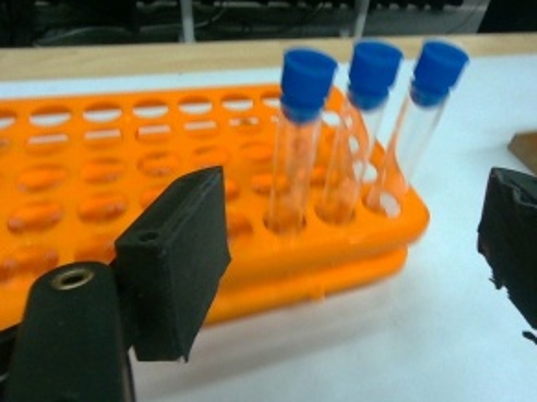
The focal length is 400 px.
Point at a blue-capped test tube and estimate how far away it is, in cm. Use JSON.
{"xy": [443, 59], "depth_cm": 13.0}
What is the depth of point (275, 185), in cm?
14.9
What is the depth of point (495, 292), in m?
0.212
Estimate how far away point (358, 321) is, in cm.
18.8
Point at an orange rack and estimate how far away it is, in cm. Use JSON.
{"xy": [52, 166], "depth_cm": 16.8}
